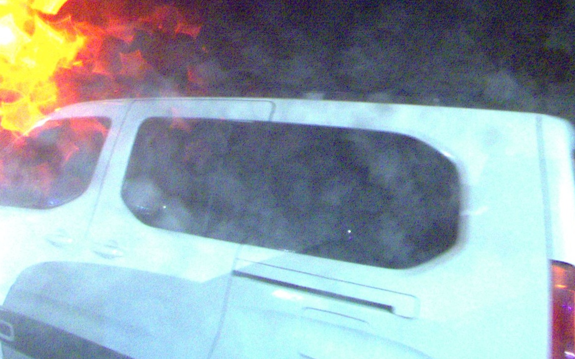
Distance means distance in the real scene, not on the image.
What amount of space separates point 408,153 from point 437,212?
0.23 m

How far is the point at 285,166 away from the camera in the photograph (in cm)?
200

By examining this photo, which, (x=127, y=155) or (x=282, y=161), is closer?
(x=282, y=161)

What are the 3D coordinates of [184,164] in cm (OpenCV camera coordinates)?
(-47, -7, 226)

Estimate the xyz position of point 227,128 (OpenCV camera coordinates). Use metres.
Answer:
(-0.26, -0.22, 2.16)

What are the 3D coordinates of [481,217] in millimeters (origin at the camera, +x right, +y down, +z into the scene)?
(571, 108, 1395)

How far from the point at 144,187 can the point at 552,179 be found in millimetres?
1607

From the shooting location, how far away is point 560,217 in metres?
1.36

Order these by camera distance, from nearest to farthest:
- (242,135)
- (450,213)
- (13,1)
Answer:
(450,213)
(242,135)
(13,1)

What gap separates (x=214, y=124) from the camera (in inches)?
87.1

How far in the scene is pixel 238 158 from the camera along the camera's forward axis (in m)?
2.07

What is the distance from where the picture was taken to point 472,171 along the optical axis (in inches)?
59.8

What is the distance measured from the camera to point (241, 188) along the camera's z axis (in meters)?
1.97

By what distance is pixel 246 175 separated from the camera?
203 cm

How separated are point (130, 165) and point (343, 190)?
1.19 meters

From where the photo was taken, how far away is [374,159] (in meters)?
1.74

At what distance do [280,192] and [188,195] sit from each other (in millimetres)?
587

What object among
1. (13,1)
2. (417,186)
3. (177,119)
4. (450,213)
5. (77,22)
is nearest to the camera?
(450,213)

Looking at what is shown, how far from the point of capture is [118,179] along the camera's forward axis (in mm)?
2419

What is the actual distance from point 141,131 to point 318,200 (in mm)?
1036

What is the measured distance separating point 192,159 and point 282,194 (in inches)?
22.8

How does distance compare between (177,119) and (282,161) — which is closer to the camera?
(282,161)

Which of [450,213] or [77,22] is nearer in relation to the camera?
[450,213]
